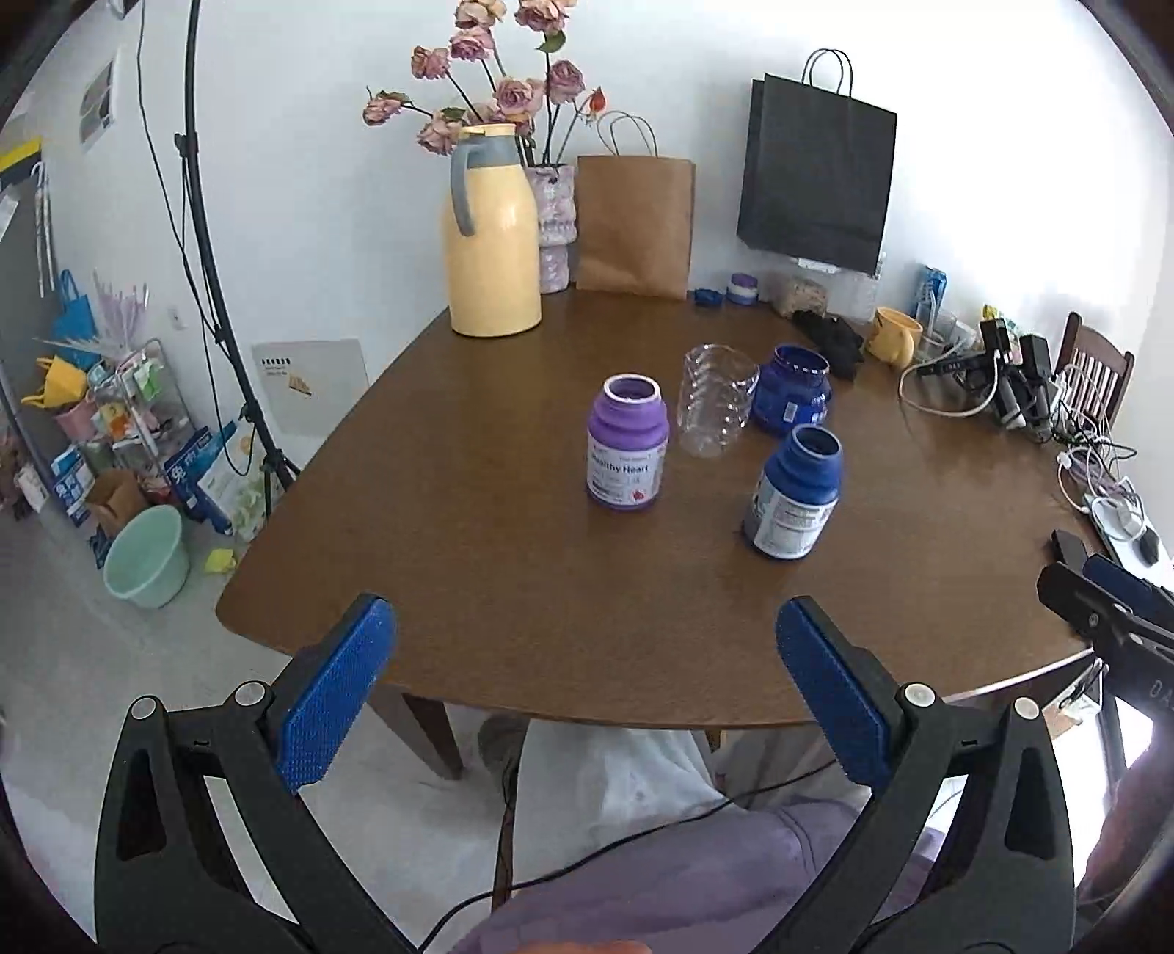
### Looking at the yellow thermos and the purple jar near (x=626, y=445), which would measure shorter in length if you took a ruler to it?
purple jar

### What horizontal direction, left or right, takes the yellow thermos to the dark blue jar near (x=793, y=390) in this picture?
right

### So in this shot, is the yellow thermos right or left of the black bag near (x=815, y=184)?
left

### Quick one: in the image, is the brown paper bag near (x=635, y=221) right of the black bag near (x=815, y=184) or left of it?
left

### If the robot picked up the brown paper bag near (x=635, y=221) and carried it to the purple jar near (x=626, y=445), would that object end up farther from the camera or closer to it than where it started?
closer

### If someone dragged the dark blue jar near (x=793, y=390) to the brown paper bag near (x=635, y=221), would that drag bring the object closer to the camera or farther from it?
farther

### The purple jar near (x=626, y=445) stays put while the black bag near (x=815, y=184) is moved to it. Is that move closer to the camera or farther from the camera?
closer

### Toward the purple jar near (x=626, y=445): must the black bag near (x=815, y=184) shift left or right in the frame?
left

